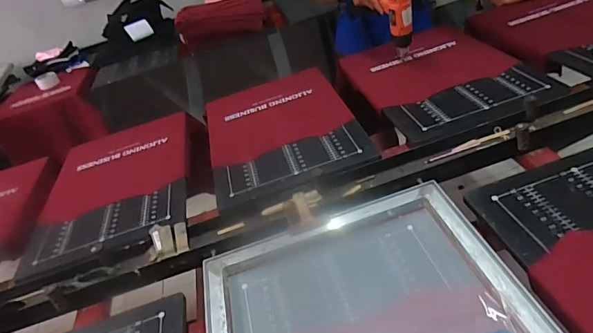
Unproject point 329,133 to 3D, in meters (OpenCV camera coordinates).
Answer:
(0.084, -0.084, 1.068)

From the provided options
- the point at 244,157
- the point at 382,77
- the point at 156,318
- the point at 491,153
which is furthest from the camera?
the point at 382,77

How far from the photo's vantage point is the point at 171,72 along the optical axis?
2.375 m

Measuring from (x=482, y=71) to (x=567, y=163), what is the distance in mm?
416

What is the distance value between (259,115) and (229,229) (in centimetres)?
47.0

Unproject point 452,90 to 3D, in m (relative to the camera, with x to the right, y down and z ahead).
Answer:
(0.404, -0.196, 1.086)

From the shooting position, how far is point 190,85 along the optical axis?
2454mm

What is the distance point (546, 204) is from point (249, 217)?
56.4cm

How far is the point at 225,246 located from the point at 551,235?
585 mm

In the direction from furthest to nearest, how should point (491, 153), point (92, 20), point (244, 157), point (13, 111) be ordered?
point (92, 20) → point (13, 111) → point (244, 157) → point (491, 153)

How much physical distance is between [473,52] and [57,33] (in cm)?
200.8

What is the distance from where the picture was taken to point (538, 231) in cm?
69.0

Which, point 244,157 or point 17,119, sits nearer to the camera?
point 244,157

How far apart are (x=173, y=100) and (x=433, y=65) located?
5.679ft

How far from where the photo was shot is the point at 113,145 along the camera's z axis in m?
1.311

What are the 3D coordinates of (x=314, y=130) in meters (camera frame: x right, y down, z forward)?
(0.046, -0.093, 1.097)

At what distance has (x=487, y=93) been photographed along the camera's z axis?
1.049 metres

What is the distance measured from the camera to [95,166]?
4.115 feet

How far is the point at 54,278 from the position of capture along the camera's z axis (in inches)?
34.12

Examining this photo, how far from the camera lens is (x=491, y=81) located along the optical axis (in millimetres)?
1075

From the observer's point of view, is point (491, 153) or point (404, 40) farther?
point (404, 40)

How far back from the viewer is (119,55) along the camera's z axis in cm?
195.4
